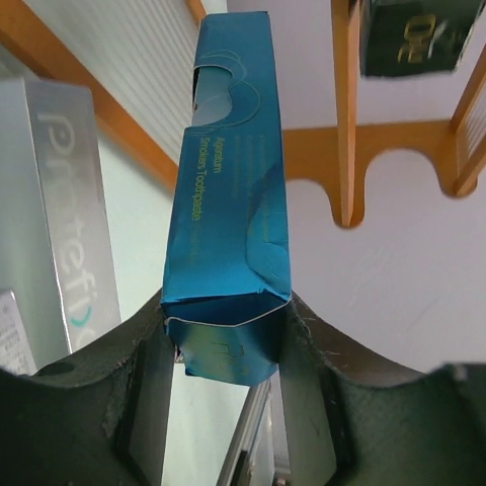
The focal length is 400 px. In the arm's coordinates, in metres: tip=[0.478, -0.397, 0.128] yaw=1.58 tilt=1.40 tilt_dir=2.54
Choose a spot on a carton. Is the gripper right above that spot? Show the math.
Carton: pixel (228, 203)
Spot straight below the gripper: (62, 291)
Gap right in the image ≈ -0.017 m (measured in the arm's xy plane; from this camera angle, the point appears right of the landing spot)
Gap up in the image ≈ 0.031 m
Image right, in the arm's axes = (cos(yaw), sin(yaw)) = (cos(1.58), sin(1.58)) = (-0.009, 1.000)
Image up, in the arm's axes = (-sin(yaw), cos(yaw)) = (-1.000, -0.009)
Move = gap right * image right + gap up * image up = -0.017 * (-0.009, 1.000) + 0.031 * (-1.000, -0.009) = (-0.031, -0.017) m
Target = tip + move = (0.478, -0.397) + (-0.031, -0.017) = (0.447, -0.414) m
Distance to move = sqrt((-0.031)^2 + (-0.017)^2) = 0.035 m
Lined up (within 0.02 m)? 0.035 >= 0.02, so no
